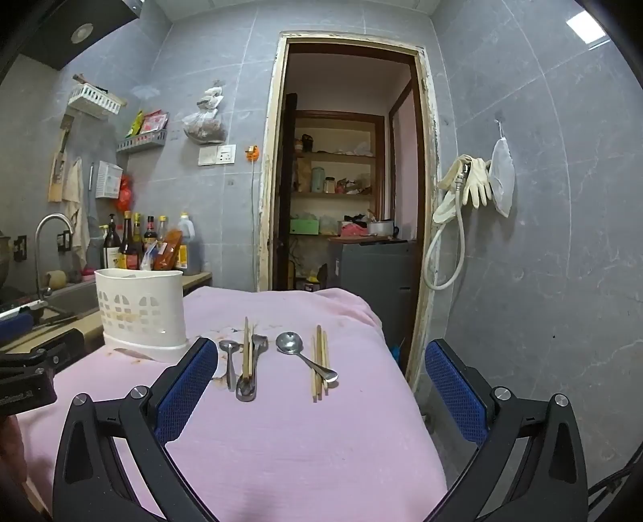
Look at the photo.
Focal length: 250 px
**Question:** please estimate depth for pixel (x=390, y=458)
Use inches. Roughly is fine. Format: JSON
**Answer:** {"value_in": 7}

**Question:** please estimate depth for pixel (x=160, y=253)
Use inches. Roughly is fine. Format: JSON
**Answer:** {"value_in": 33}

**Question:** Is pixel (x=223, y=337) more remote from the camera than pixel (x=253, y=74)? Format: JSON
**Answer:** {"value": false}

**Question:** Please determine how far apart pixel (x=390, y=458) and pixel (x=325, y=388) are. Use inches. Roughly is fine. Format: JSON
**Answer:** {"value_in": 5}

**Question:** Which is more close to camera, pixel (x=376, y=219) or pixel (x=369, y=67)? Format: JSON
**Answer:** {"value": "pixel (x=369, y=67)"}

**Question:** depth from camera for pixel (x=325, y=388)
Use inches. Roughly is fine. Format: JSON
**Answer:** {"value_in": 11}

**Question:** Measure pixel (x=160, y=253) to pixel (x=223, y=337), straight line. Use inches. Roughly is fine. Format: JSON
**Answer:** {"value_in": 26}

**Question:** What's the length of the vector from pixel (x=376, y=219) to pixel (x=253, y=74) (inches)? Roughly is fine. Format: JSON
**Answer:** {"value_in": 64}

